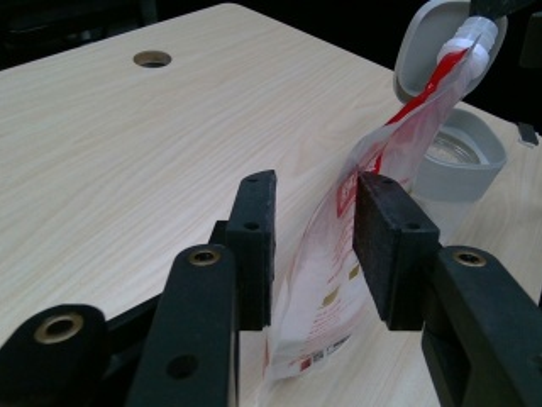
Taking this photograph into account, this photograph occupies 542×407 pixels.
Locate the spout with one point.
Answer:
(466,43)

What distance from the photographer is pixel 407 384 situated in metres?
0.245

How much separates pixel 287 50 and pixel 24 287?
0.465 metres

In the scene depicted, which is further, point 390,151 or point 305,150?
point 305,150

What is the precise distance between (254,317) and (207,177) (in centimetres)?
28.5

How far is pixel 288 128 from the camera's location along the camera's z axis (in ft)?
1.408

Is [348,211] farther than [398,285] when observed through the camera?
Yes

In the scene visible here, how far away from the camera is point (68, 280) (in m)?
0.274

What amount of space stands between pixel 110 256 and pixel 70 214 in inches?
2.31

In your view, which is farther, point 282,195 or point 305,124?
point 305,124

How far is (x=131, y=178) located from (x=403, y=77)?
0.255m

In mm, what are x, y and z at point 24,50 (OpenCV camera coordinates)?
(-680, -424, 1049)

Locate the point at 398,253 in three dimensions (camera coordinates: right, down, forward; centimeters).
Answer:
(2.8, 1.1, 7.8)

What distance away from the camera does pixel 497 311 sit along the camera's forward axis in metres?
0.058

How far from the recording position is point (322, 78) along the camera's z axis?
0.517 m

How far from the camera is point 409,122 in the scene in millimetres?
131

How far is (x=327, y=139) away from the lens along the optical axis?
0.422m

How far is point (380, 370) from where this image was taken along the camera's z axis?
0.250 m
